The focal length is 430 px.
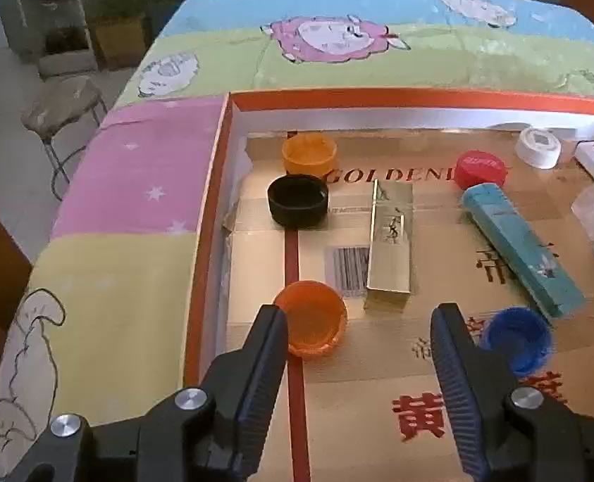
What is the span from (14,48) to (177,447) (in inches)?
94.17

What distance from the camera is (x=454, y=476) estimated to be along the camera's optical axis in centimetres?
14.1

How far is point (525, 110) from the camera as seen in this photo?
0.821ft

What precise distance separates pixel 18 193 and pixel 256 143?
1311mm

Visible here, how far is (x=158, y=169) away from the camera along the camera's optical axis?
255 millimetres

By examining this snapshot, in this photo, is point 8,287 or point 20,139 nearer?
point 8,287

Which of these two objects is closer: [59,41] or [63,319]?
[63,319]

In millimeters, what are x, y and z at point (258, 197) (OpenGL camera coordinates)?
(-21, 23, -230)

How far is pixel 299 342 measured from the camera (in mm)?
171

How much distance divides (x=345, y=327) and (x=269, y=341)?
0.07 m

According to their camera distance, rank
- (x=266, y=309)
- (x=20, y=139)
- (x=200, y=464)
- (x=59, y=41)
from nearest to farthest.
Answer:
(x=200, y=464) → (x=266, y=309) → (x=20, y=139) → (x=59, y=41)

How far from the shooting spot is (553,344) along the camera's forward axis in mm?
168

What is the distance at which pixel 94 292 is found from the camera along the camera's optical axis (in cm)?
19.9

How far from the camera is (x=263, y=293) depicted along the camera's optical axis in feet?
0.62

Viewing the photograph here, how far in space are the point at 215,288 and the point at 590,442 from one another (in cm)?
15.7

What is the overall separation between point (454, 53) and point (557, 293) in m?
0.26

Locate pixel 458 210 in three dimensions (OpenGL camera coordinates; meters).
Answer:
(0.085, 0.016, -0.217)

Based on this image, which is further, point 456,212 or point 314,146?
point 314,146

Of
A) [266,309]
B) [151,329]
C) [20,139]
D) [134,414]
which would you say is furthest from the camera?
[20,139]

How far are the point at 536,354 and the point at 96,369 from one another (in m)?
0.19

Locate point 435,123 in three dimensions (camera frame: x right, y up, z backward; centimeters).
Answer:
(8.8, 7.5, -26.0)

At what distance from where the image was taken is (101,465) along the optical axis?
7.1cm

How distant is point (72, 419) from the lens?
0.246 ft
